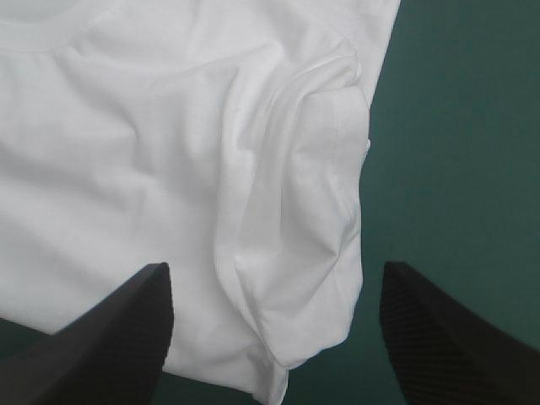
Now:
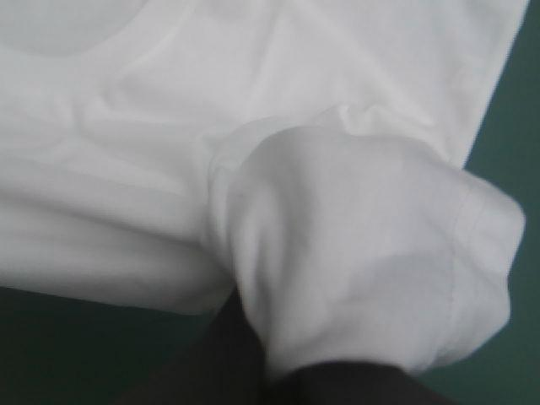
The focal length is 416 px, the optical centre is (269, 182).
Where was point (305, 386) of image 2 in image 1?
on the gripper
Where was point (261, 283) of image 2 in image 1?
moved
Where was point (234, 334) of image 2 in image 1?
on the gripper
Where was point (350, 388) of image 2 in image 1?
on the gripper
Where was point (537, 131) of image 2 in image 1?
[430, 48]
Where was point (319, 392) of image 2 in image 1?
on the gripper
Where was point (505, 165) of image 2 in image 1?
[405, 82]
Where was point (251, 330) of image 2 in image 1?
on the gripper
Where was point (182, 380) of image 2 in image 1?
on the gripper
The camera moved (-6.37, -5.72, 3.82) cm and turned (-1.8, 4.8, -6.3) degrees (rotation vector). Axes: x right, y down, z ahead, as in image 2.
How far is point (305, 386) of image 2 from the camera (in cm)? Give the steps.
Same point in image 1: it moves with the camera, so can't triangulate
Estimated depth ≈ 6.4 cm
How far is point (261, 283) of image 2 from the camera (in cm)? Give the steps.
Same point in image 1: it moved, so can't triangulate
Estimated depth ≈ 9.4 cm
